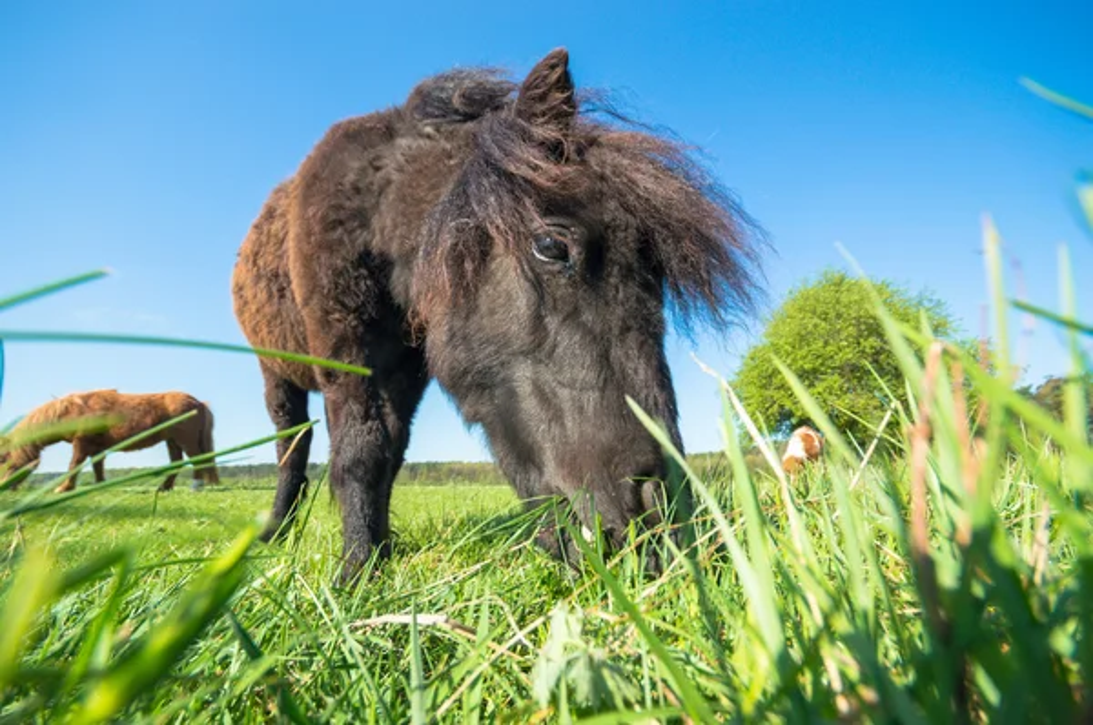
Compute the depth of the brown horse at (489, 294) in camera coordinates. 110.2 cm
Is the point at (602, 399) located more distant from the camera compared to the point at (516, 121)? no
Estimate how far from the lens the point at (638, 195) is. 107.0 cm
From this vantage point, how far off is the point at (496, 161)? 113.8 cm
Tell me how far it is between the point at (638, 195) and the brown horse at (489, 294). 25.2 cm
